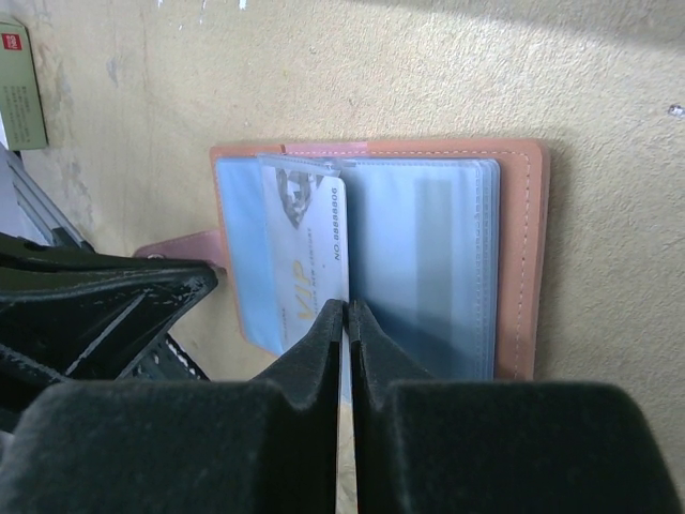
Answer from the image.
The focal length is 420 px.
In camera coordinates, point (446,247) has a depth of 118 millimetres.
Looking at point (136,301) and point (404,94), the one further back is point (136,301).
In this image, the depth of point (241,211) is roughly 192 millimetres.
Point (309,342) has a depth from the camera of 102 millimetres.
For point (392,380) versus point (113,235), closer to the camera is point (392,380).
